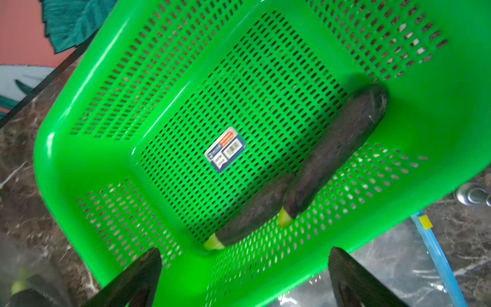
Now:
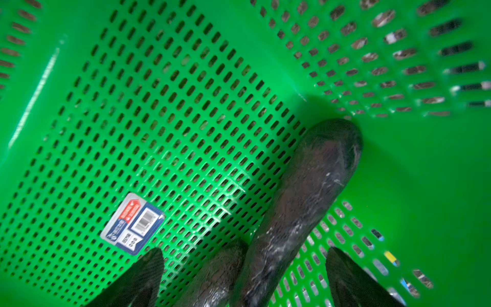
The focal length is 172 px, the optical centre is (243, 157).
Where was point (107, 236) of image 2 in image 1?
[208, 155]
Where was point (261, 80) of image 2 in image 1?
[323, 65]
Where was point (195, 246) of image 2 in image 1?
[259, 175]
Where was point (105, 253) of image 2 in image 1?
[202, 167]
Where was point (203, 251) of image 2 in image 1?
[264, 180]
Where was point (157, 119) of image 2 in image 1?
[258, 82]
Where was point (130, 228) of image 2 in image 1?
[223, 151]
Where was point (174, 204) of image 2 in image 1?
[253, 139]
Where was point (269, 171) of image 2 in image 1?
[321, 125]
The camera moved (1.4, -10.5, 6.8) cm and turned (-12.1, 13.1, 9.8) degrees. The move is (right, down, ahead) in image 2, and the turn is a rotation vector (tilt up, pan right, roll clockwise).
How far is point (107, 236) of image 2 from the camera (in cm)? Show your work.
In image 1: (208, 155)
Lens distortion: small, but non-square pixels can throw off triangulation
Depth: about 15.3 cm
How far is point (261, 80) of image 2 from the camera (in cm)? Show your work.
In image 1: (323, 65)
Lens distortion: small, but non-square pixels can throw off triangulation
Depth: about 12.6 cm
